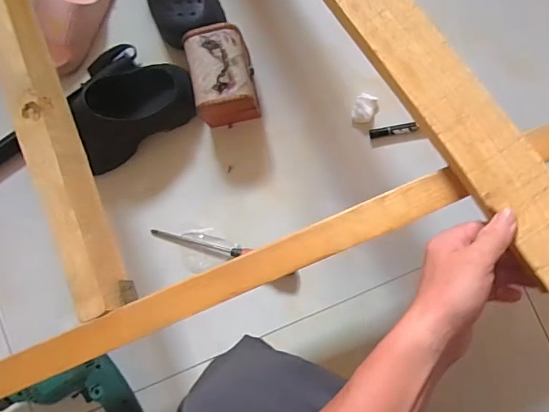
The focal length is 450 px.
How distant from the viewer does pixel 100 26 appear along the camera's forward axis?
774 mm

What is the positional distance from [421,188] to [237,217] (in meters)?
0.365

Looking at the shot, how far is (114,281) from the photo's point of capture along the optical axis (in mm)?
517

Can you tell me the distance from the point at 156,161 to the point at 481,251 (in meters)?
0.573

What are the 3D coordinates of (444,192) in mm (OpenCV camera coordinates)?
(175, -14, 450)

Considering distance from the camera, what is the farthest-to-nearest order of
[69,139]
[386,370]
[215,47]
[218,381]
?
[215,47] → [69,139] → [218,381] → [386,370]

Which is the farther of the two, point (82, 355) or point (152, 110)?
point (152, 110)

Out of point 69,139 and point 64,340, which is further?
point 69,139

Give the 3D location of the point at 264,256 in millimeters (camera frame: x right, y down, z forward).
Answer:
(-9, 52, 468)

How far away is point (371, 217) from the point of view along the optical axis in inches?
18.21

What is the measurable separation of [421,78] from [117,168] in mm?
519

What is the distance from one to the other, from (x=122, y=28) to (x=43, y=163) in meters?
0.372

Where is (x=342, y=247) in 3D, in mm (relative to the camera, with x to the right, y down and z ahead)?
(72, 43, 467)

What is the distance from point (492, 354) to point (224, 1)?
0.714 m

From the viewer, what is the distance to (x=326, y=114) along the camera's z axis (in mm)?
733

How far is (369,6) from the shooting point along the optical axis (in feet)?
1.543

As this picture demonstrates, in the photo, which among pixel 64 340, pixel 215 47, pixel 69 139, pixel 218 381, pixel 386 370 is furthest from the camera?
pixel 215 47

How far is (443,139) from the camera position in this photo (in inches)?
16.70

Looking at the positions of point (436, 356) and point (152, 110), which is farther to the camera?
point (152, 110)

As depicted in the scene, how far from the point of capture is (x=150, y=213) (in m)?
0.756

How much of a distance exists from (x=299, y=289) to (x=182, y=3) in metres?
0.473

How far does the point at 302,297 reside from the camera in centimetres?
71.5

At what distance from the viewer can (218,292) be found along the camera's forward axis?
1.547 ft
